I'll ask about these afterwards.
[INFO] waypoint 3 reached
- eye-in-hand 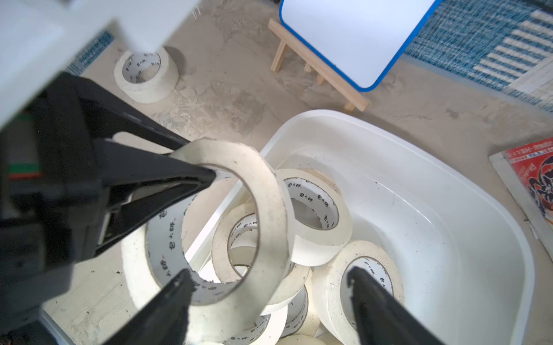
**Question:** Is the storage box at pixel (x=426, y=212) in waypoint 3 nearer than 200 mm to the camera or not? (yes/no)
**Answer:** no

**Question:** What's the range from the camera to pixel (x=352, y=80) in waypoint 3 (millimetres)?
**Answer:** about 302 mm

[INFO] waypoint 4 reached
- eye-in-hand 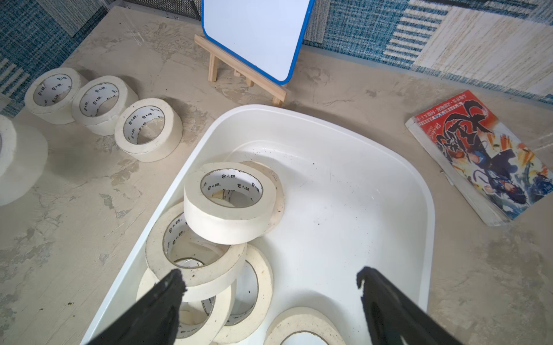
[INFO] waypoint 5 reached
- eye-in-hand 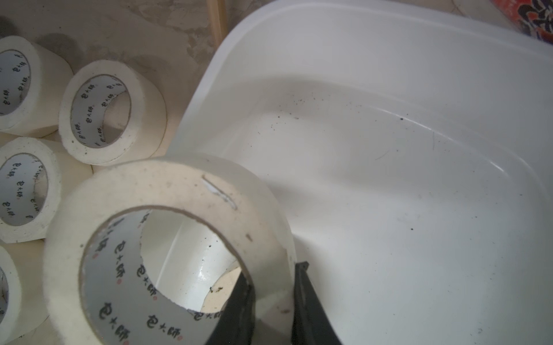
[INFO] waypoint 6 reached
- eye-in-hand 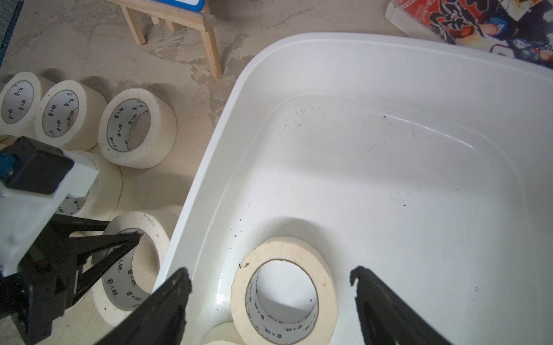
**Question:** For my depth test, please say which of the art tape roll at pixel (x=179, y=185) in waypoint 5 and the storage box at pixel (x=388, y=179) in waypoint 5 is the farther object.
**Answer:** the storage box

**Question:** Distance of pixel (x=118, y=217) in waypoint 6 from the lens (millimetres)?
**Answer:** about 236 mm

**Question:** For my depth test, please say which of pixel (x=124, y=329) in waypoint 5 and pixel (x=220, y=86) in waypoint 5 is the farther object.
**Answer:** pixel (x=220, y=86) in waypoint 5

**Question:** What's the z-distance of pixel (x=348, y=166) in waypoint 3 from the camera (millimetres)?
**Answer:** about 345 mm

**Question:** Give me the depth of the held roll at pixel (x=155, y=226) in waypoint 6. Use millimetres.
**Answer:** about 224 mm

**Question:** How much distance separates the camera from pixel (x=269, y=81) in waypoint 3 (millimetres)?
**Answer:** about 417 mm

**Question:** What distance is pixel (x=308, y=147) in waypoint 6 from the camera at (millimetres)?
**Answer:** about 271 mm

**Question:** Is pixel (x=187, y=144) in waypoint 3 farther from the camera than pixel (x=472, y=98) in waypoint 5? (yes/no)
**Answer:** no

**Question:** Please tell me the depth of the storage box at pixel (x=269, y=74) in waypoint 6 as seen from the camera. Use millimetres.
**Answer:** about 240 mm

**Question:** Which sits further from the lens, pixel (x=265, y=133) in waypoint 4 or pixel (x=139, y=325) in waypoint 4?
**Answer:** pixel (x=265, y=133) in waypoint 4

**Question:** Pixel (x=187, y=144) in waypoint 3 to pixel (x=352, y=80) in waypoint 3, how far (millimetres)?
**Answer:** about 277 mm

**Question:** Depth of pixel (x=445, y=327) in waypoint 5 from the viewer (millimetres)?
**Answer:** about 188 mm

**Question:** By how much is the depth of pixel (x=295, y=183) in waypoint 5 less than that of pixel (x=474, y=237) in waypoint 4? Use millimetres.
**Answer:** 95 mm

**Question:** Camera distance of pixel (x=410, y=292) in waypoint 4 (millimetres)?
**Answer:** about 231 mm

